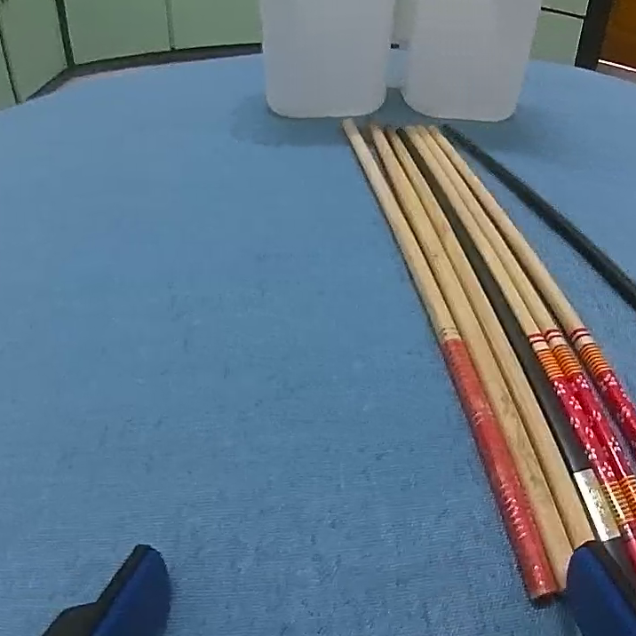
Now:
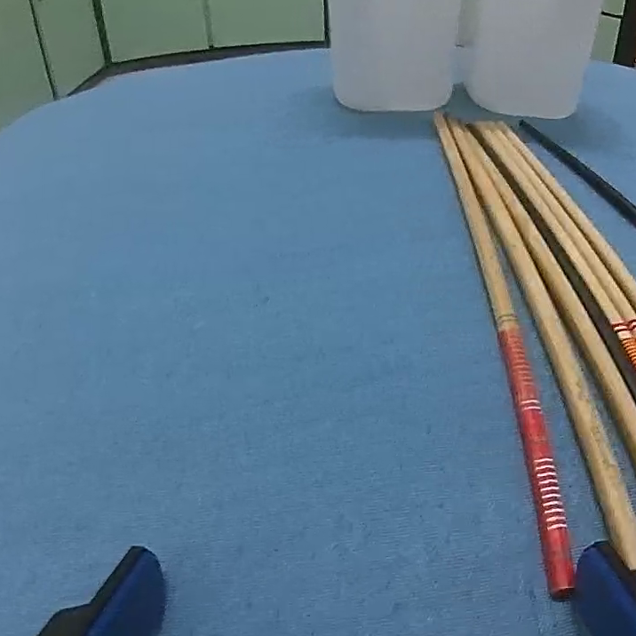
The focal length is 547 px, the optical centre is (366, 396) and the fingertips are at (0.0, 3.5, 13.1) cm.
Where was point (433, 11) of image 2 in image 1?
[365, 13]
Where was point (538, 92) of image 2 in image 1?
[473, 95]
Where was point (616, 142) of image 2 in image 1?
[554, 145]
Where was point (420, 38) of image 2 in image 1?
[352, 41]
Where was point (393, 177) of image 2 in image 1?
[328, 183]
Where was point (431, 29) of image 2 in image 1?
[364, 32]
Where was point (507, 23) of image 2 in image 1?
[442, 25]
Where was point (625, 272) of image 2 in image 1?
[549, 279]
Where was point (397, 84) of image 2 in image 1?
[328, 89]
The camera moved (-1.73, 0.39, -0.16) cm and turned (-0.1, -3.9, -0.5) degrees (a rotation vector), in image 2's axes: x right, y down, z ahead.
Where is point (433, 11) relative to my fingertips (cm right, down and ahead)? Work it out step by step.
Match in image 1: (365, 13)
Lens distortion: too large to triangulate
Depth by eye ≈ 21.5 cm
Right of the camera ≈ 3.2 cm
Down from the camera ≈ -18.6 cm
From the fingertips = (right, down, depth) - fingertips = (3.2, -18.6, 21.5) - (0.0, 3.5, 13.1) = (3.2, -22.1, 8.4) cm
Is that point where the fingertips would close? no
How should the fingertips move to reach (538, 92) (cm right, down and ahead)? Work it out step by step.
Match in image 1: (473, 95)
Lens distortion: too large to triangulate
Depth by eye ≈ 25.2 cm
Right of the camera ≈ 9.3 cm
Down from the camera ≈ -16.4 cm
From the fingertips = (right, down, depth) - fingertips = (9.3, -16.4, 25.2) - (0.0, 3.5, 13.1) = (9.3, -19.9, 12.1) cm
Is that point where the fingertips would close? no
